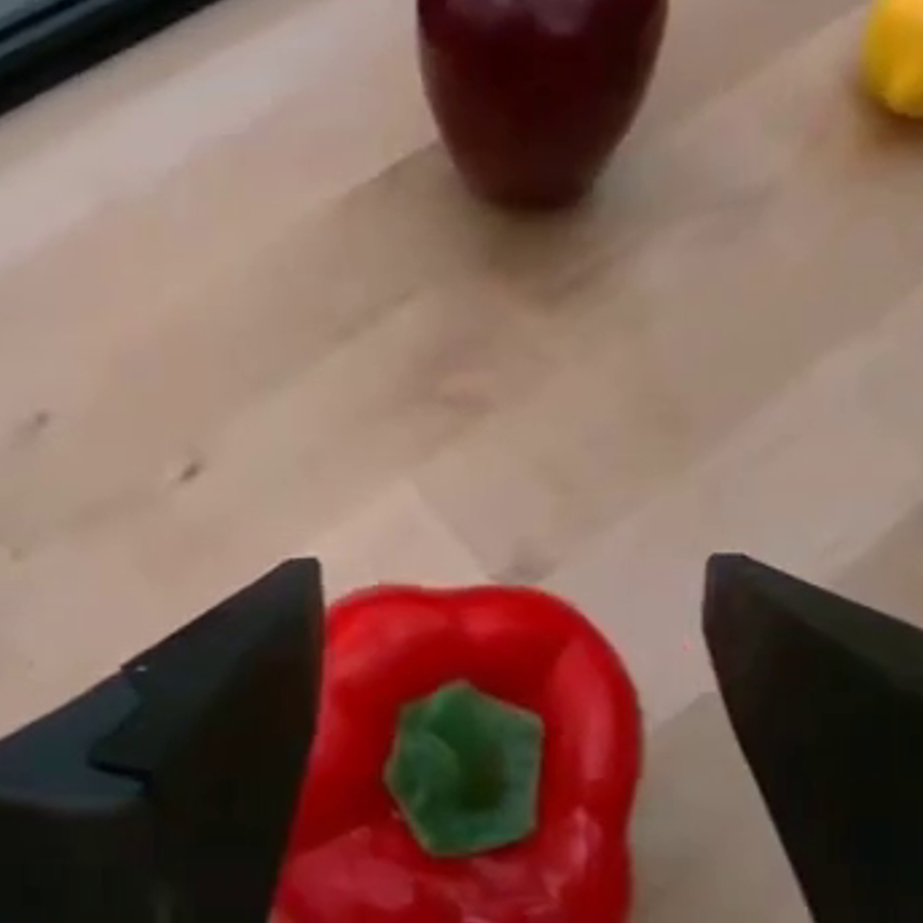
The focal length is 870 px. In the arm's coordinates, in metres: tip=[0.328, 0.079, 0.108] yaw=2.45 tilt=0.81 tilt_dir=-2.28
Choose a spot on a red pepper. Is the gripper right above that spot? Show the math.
Red pepper: at (462, 766)
Where the gripper would land: (484, 684)
Error right in the picture ≈ -0.004 m
Error up in the picture ≈ -0.014 m
Picture right, in the arm's axes = (cos(yaw), sin(yaw)) = (cos(2.45), sin(2.45)) = (-0.770, 0.638)
Picture up, in the arm's axes = (-sin(yaw), cos(yaw)) = (-0.638, -0.770)
Move = error right × picture right + error up × picture up = -0.004 × (-0.770, 0.638) + (-0.014) × (-0.638, -0.770) = (0.012, 0.008) m
Goal = tip + move = (0.328, 0.079) + (0.012, 0.008) = (0.340, 0.087) m
Length of the move = √(0.012² + 0.008²) = 0.014 m
Lined up (within 0.02 m)? 0.014 < 0.02, so yes
